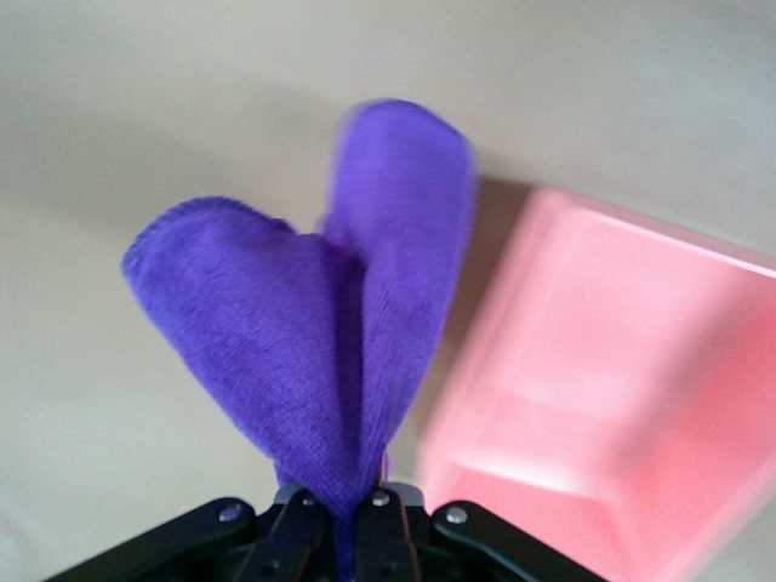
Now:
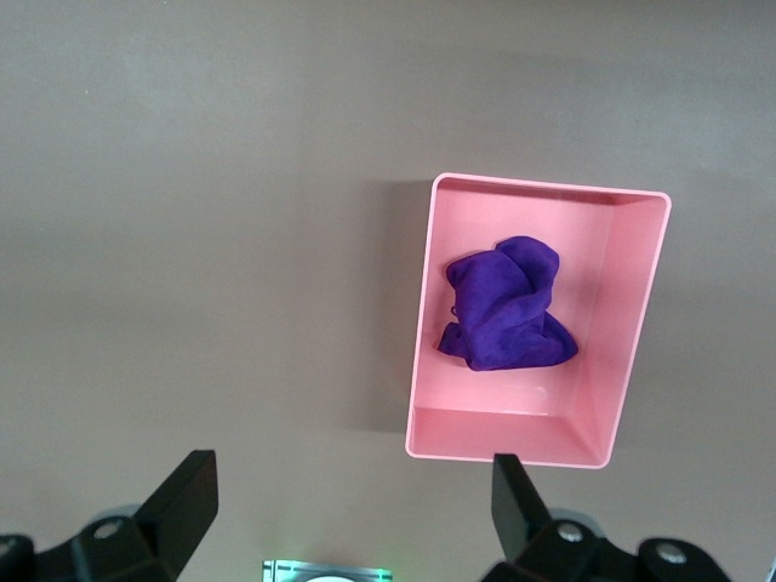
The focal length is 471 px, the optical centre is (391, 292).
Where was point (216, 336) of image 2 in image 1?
hidden
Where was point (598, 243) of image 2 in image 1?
[728, 320]
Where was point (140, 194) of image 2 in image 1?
[79, 102]
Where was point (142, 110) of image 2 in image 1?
out of view
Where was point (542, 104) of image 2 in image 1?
[741, 109]
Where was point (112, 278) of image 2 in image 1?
[30, 216]
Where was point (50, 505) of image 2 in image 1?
out of view
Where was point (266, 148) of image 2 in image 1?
[291, 75]
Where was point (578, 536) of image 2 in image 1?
on the gripper
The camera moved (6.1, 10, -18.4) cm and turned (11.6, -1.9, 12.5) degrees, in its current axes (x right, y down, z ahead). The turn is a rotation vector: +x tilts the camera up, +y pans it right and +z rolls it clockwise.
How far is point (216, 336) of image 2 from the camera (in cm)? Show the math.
Match in image 1: hidden, so can't triangulate
Depth by eye ≈ 60.5 cm
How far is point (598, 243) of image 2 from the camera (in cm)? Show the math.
Match in image 1: (728, 320)
Lens distortion: small
Without the rotation = (728, 320) rotated by (-11.6, 1.9, -12.5) degrees = (767, 339)
Disparity in x = 767 − 598 = 169 px
Pixels from centre = 767 − 391 = 376 px
Depth = (focal length × move right − pixels from centre × move ahead) ÷ disparity = (471 × 6.1 − 376 × (-18.4)) ÷ 169 = (2873.1 − (-6918.4)) ÷ 169 = 9791.5 ÷ 169 = 57.9 cm
